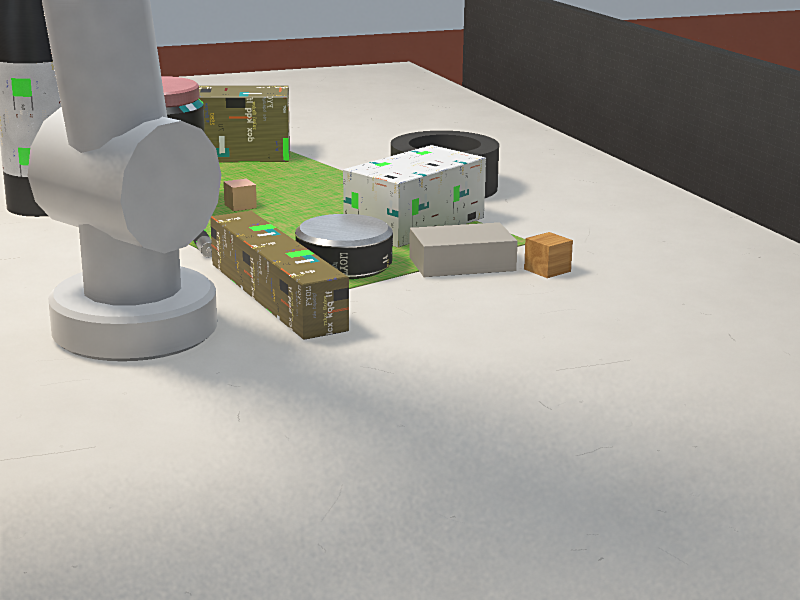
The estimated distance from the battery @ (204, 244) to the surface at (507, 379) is 35.7 cm.
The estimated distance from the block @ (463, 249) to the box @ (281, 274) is 18.7 cm.
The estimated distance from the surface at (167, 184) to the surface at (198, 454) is 21.4 cm.
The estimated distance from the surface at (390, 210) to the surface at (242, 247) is 17.2 cm.
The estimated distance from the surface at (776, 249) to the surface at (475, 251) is 29.4 cm.
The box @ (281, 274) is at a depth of 100.8 cm.
